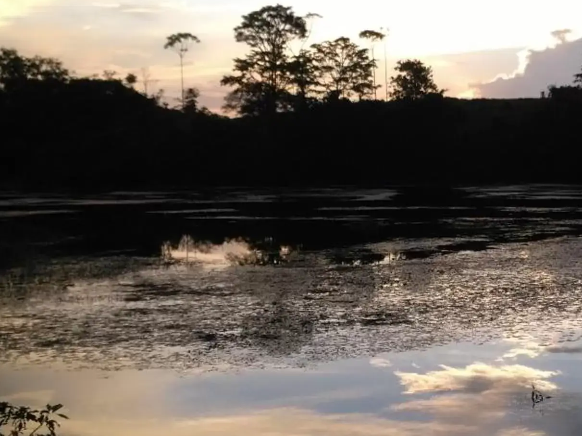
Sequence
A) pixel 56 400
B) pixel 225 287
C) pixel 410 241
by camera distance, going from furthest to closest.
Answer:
pixel 410 241 → pixel 225 287 → pixel 56 400

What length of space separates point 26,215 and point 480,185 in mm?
36784

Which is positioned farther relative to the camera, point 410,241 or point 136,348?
point 410,241

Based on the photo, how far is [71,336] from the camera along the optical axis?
670 inches

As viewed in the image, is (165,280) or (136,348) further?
(165,280)

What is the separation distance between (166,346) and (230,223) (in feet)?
78.1

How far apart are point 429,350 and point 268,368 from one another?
2.80m

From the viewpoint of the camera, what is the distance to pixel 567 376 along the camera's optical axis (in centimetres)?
1250

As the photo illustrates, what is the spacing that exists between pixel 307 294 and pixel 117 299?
4424mm

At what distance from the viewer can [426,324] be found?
1650 centimetres

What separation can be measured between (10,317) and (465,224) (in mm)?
20385

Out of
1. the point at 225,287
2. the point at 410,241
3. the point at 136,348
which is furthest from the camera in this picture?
the point at 410,241

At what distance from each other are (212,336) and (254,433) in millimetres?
5548

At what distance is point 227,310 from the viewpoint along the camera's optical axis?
18.9 metres

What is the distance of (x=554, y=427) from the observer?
1028cm

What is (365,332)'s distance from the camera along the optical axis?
16208mm

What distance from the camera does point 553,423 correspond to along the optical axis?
10434 millimetres

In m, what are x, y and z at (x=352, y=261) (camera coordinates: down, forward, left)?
(1.31, 25.16, -1.88)

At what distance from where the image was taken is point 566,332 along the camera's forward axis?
15.2 m

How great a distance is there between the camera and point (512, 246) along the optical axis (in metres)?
26.8

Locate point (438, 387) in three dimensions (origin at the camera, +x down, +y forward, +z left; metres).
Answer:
(2.58, 12.43, -2.22)

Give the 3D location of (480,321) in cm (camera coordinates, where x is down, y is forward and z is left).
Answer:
(211, 1645, -380)
